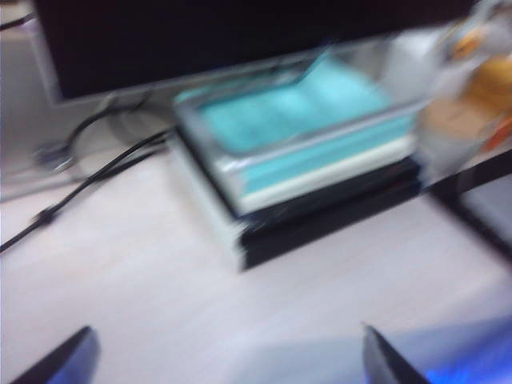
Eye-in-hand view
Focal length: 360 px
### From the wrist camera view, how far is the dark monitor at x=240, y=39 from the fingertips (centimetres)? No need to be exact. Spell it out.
thirty centimetres

